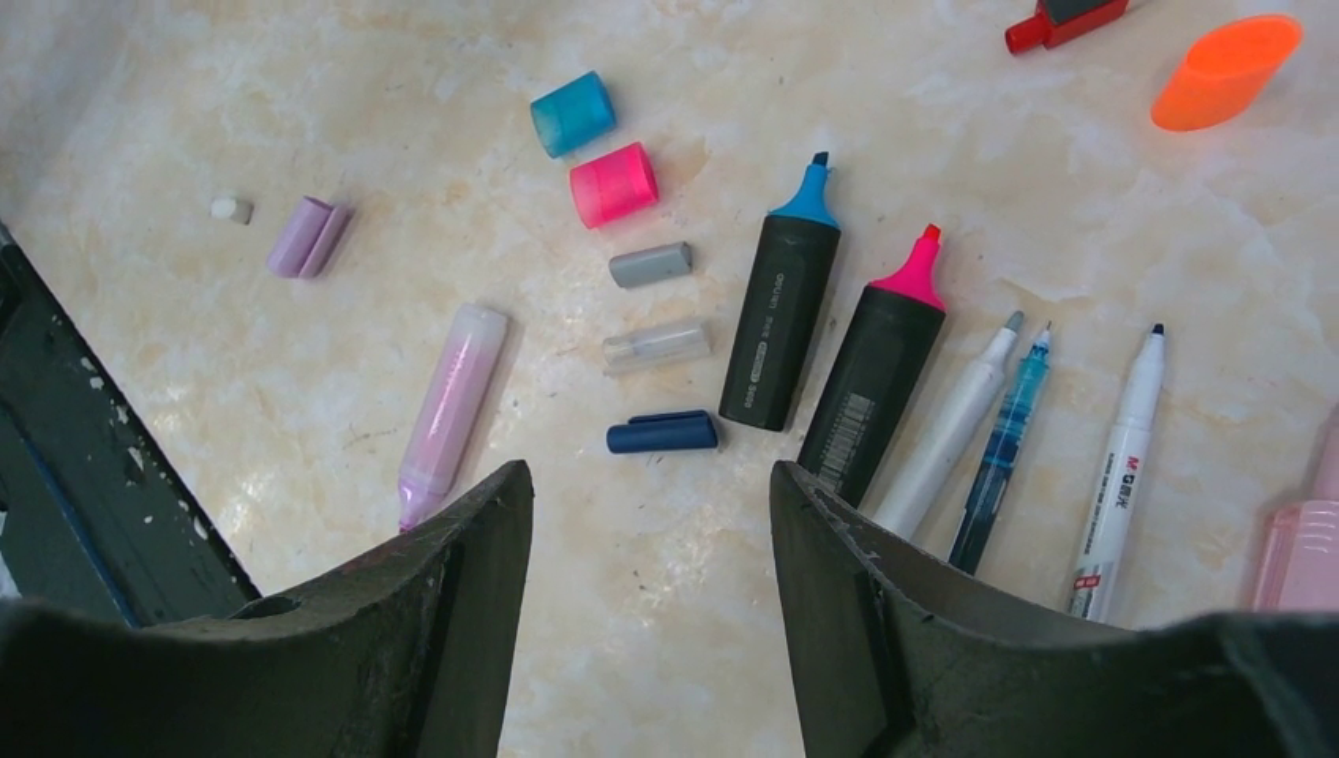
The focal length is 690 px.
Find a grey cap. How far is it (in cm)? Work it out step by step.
Pixel: (643, 267)
Opposite edges: (612, 274), (690, 257)
Apparent size = √((690 - 612)² + (274 - 257)²) = 80 px
Physical size ≈ 3.2 cm
Depth = focal length × physical size / apparent size = 690 × 3.2 / 80 = 27.6 cm
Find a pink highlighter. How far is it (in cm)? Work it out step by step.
Pixel: (471, 351)
Opposite edges: (420, 410), (470, 429)
Apparent size = √((470 - 420)² + (429 - 410)²) = 53 px
Physical size ≈ 2.3 cm
Depth = focal length × physical size / apparent size = 690 × 2.3 / 53 = 29.9 cm
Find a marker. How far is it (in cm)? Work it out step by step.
Pixel: (801, 232)
Opposite edges: (750, 425), (822, 152)
Apparent size = √((822 - 750)² + (425 - 152)²) = 282 px
Physical size ≈ 10.0 cm
Depth = focal length × physical size / apparent size = 690 × 10.0 / 282 = 24.5 cm
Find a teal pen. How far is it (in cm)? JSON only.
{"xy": [1020, 401], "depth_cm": 21.0}
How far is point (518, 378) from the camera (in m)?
0.287
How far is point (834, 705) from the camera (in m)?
0.096
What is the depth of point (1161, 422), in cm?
20.3
